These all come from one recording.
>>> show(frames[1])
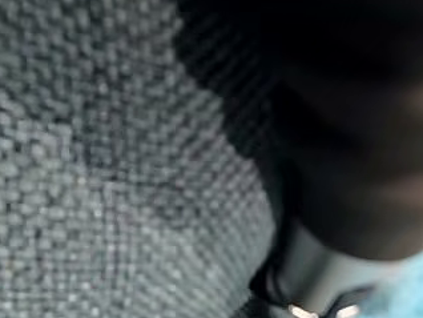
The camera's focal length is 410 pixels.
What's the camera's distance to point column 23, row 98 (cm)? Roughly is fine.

Approximately 7 centimetres.

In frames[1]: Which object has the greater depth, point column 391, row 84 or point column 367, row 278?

Probably point column 367, row 278.

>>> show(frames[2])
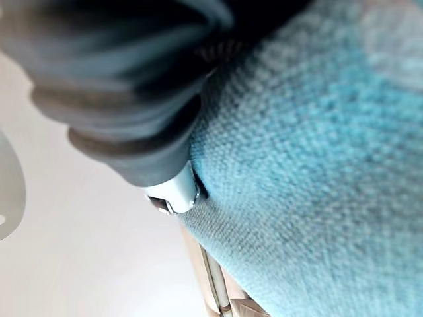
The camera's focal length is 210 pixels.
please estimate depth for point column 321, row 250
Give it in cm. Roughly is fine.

Its depth is about 7 centimetres.

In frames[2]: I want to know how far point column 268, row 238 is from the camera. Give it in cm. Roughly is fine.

I'd say 8 centimetres.

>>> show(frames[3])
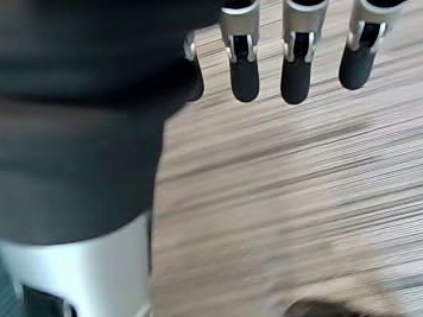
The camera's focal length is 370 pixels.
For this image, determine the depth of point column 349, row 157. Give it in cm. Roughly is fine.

That's 66 centimetres.

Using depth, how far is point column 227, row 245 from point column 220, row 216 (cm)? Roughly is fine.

I get 5 centimetres.

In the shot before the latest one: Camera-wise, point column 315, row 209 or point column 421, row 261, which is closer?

Point column 421, row 261.

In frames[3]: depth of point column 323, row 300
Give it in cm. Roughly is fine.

It's about 58 centimetres away.

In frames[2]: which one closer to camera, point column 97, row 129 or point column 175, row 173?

Point column 97, row 129 is in front.

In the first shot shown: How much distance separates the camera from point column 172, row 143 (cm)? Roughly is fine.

Around 7 centimetres.

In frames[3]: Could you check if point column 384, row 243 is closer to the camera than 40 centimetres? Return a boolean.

False

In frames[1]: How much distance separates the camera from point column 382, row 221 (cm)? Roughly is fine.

Its depth is about 7 centimetres.

